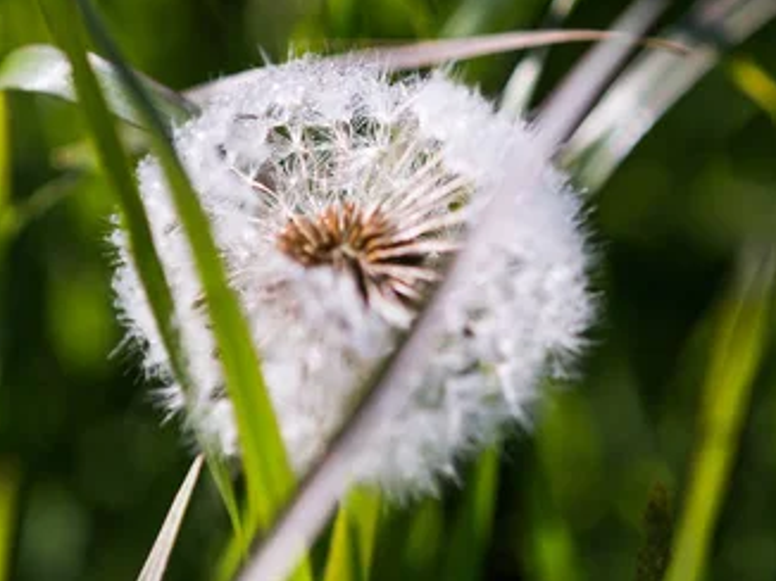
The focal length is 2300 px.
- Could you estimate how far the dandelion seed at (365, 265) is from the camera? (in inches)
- Approximately 8.6 inches
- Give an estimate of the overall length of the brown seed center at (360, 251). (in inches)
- Approximately 0.6 inches
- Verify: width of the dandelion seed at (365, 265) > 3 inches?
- No
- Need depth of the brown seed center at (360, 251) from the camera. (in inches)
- Approximately 8.7 inches
